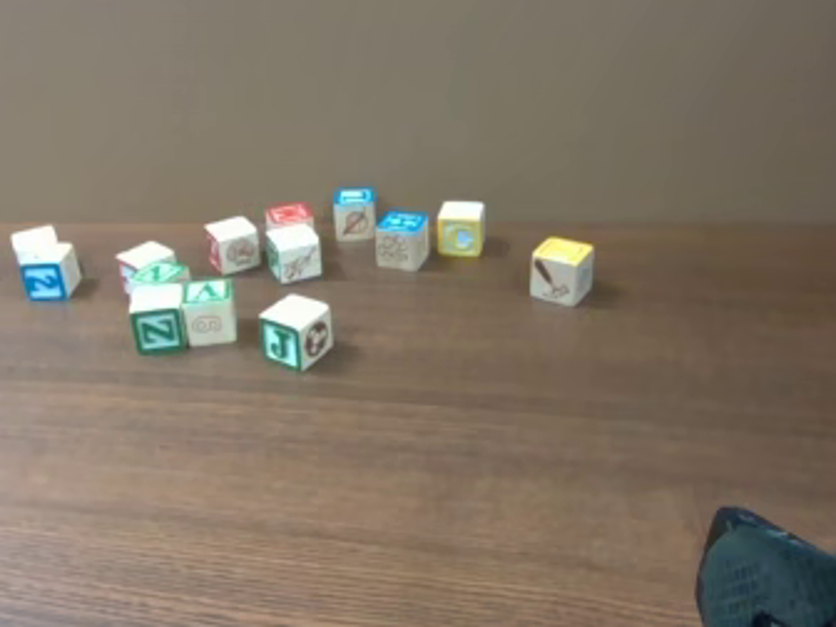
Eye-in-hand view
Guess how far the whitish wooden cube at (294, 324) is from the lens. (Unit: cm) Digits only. 45.6
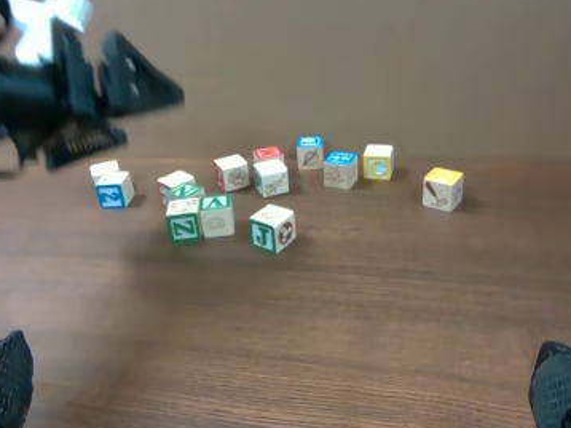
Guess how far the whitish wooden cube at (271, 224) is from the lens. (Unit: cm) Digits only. 45.5
